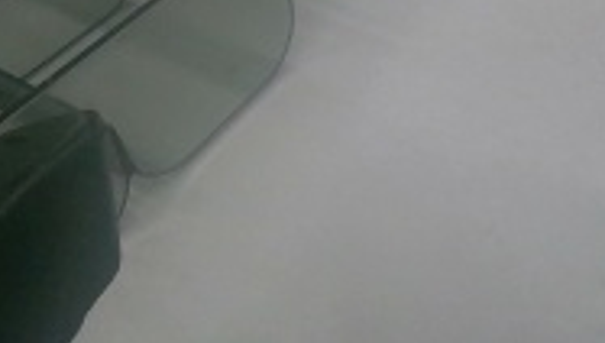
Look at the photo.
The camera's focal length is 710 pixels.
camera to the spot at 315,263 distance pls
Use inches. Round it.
6

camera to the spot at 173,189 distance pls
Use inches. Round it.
7

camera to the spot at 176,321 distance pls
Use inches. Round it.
6

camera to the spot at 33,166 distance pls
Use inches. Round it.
3

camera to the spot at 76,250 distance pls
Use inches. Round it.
3

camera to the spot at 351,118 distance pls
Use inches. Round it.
7

